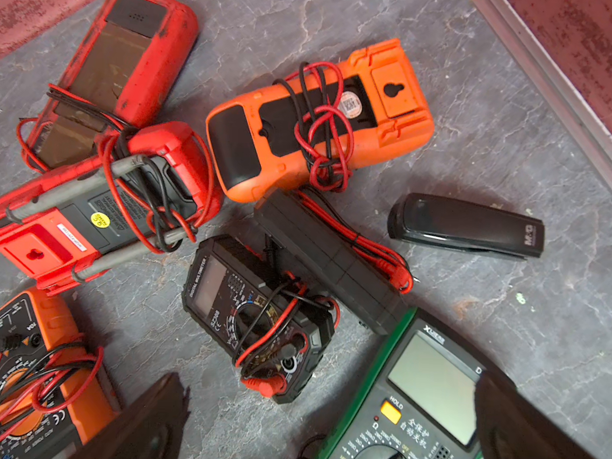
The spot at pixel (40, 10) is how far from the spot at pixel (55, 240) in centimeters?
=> 29.6 cm.
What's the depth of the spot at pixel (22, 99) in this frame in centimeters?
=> 34.5 cm.
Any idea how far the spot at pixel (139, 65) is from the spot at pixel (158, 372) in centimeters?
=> 25.2 cm.
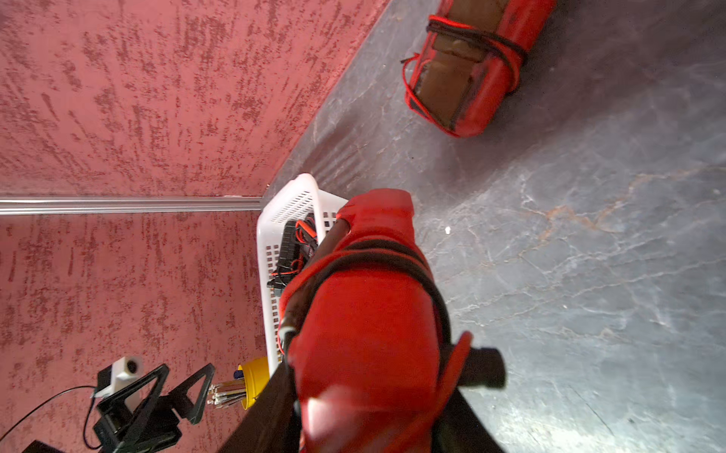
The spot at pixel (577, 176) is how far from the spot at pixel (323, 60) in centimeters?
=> 38.8 cm.
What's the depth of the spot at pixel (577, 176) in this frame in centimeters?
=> 18.0 cm.
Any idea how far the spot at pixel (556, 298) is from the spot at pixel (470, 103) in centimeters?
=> 15.5 cm.
